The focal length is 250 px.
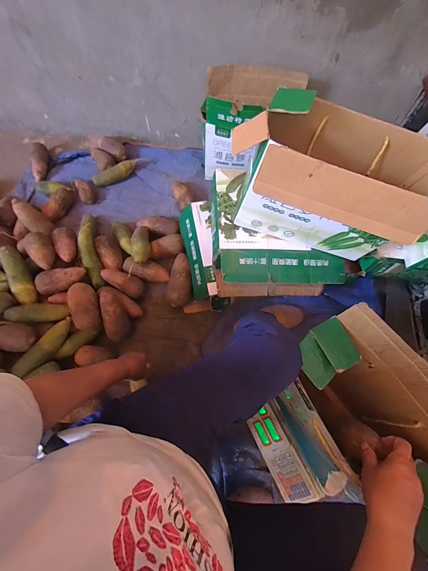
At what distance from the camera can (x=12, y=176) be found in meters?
1.106

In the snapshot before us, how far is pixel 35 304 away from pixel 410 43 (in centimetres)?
137.9

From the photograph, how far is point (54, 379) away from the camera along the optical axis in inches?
14.16

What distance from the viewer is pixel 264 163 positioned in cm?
44.3

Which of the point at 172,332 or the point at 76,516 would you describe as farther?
the point at 172,332

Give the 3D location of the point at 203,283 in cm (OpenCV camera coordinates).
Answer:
(-3.3, -0.6, 79.5)

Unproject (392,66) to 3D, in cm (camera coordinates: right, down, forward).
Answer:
(57.5, -70.5, 80.9)

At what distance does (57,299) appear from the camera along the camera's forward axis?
0.785m

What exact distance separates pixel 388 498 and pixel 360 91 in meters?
1.127

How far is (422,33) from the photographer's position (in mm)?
740

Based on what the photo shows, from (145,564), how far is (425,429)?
50.9cm

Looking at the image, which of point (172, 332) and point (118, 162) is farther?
point (118, 162)

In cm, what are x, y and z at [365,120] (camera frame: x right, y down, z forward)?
(29.3, -31.8, 48.4)

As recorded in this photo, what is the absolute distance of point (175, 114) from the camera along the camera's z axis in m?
1.030

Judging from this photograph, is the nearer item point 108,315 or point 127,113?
point 108,315

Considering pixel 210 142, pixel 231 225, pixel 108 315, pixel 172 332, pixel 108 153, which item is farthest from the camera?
pixel 108 153

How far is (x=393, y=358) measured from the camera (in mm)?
435

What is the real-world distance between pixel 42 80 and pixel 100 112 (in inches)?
8.24

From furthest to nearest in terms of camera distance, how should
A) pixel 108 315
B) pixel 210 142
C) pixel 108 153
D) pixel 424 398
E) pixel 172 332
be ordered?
pixel 108 153, pixel 210 142, pixel 172 332, pixel 108 315, pixel 424 398

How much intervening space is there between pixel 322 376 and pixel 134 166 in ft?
3.457

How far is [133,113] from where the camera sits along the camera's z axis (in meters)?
1.051

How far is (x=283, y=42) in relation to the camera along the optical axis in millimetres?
774

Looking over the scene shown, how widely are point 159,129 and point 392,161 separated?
93.0 centimetres
